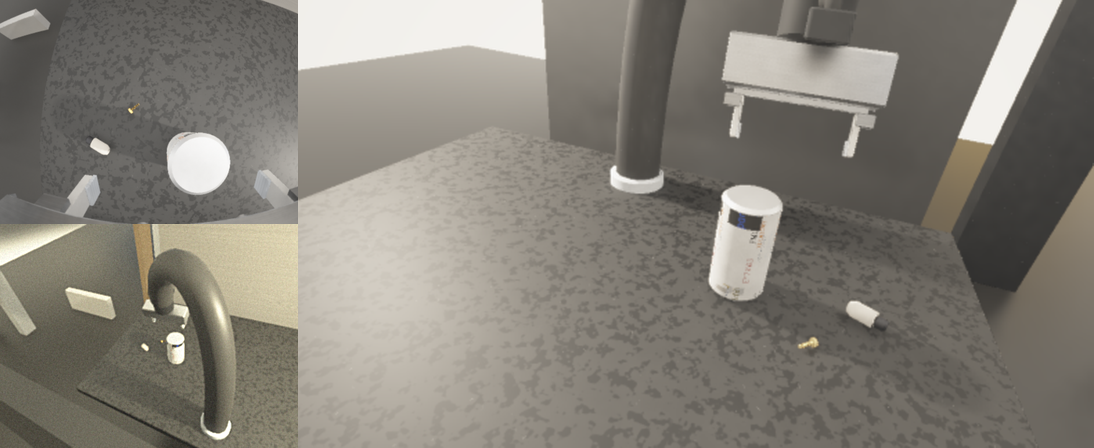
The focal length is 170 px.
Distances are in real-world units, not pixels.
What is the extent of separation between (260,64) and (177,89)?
0.185m

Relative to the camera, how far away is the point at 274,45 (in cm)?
27.8

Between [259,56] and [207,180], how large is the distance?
282mm

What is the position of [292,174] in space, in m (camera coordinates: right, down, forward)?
(0.302, 0.135, 0.243)

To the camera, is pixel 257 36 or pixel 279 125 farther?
pixel 257 36

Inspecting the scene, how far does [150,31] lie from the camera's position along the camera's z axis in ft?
1.006

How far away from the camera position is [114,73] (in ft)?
0.994

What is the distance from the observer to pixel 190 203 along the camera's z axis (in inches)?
10.33

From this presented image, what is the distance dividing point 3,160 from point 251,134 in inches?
80.91

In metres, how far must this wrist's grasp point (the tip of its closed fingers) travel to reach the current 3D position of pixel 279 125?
0.290

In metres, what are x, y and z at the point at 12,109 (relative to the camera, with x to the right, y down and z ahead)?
(-1.374, -0.027, 1.294)

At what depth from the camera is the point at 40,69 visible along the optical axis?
4.262 feet

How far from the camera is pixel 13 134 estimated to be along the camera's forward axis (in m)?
1.263

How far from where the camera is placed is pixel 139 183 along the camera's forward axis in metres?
0.276

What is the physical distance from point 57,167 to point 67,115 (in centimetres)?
10.8

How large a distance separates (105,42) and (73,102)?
0.441 ft

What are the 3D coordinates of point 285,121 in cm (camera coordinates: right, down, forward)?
(27.7, 2.0, 25.8)

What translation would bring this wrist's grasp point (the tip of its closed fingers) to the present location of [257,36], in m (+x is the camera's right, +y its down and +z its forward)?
(0.216, -0.213, 0.190)

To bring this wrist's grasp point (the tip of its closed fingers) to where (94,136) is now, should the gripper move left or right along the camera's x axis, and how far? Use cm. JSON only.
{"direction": "left", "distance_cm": 11.8}

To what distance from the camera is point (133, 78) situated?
0.978ft

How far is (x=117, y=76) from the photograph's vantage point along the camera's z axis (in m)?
0.302

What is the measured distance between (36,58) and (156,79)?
1583mm
